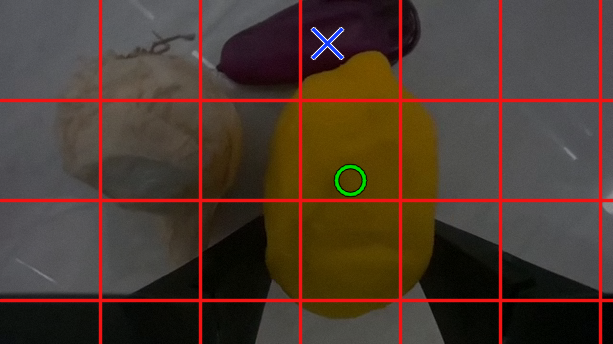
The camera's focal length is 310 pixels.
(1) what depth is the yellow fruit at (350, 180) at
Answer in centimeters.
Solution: around 6.7cm
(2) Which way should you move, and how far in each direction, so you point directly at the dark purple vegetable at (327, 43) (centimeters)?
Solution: 0.5cm left; 6.0cm up
